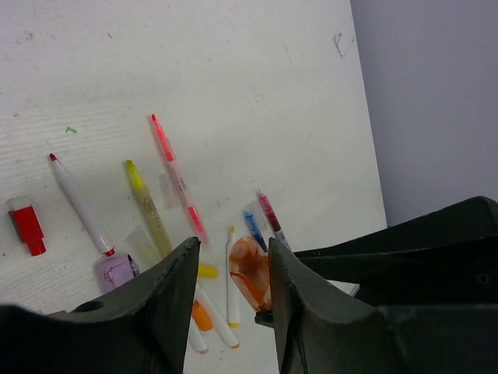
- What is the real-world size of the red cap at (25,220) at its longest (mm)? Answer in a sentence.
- The estimate for the length of the red cap at (25,220) is 32 mm.
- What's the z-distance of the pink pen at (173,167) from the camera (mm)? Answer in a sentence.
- Measured from the camera, the pink pen at (173,167) is 286 mm away.
